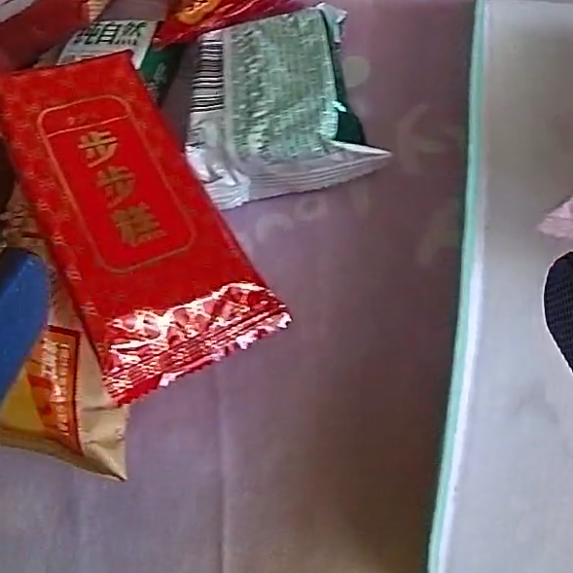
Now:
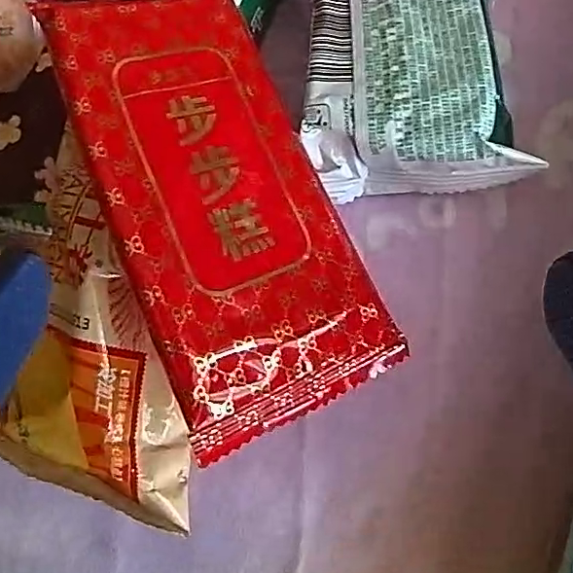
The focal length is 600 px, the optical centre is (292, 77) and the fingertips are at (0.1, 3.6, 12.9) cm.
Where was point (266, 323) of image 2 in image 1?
[160, 293]
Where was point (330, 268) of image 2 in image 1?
[212, 251]
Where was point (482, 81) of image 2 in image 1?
[323, 93]
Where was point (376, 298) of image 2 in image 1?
[256, 275]
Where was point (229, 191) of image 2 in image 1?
[127, 197]
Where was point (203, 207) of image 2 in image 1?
[108, 210]
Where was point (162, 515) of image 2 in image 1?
[102, 463]
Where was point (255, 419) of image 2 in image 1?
[157, 369]
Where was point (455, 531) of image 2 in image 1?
[350, 471]
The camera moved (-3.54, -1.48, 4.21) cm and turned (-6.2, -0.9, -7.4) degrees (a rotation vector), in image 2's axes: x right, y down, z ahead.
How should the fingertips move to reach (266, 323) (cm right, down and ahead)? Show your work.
In image 1: (160, 293)
Lens distortion: noticeable, but triangulation still works here
Without the rotation = (160, 293) rotated by (6.2, 0.9, 7.4) degrees = (152, 204)
Parallax in y = 204 − 323 = -119 px
Pixels from centre = 204 − 77 = 127 px
Depth = (focal length × move down − pixels from centre × move ahead) ÷ parallax = (600 × (-1.48) − 127 × 4.21) ÷ (-119) = (-888 − 534.67) ÷ (-119) = -1422.67 ÷ (-119) = 12.0 cm
Right of the camera ≈ -0.6 cm
Down from the camera ≈ 5.2 cm
Offset = (right, down, depth) − fingertips = (-0.6, 5.2, 12.0) − (0.1, 3.6, 12.9) = (-0.7, 1.6, -0.9) cm
Is that point where the fingertips would close? maybe
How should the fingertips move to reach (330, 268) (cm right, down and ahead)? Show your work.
In image 1: (212, 251)
Lens distortion: small
Without the rotation = (212, 251) rotated by (6.2, 0.9, 7.4) degrees = (206, 172)
Parallax in x = 206 − 330 = -124 px
Pixels from centre = 206 − 292 = -86 px
Depth = (focal length × move right − pixels from centre × move ahead) ÷ parallax = (600 × (-3.54) − (-86) × 4.21) ÷ (-124) = (-2124 − (-362.06)) ÷ (-124) = -1761.94 ÷ (-124) = 14.2 cm
Right of the camera ≈ 0.9 cm
Down from the camera ≈ 4.7 cm
Offset = (right, down, depth) − fingertips = (0.9, 4.7, 14.2) − (0.1, 3.6, 12.9) = (0.8, 1.1, 1.3) cm
Is that point where the fingertips would close? maybe
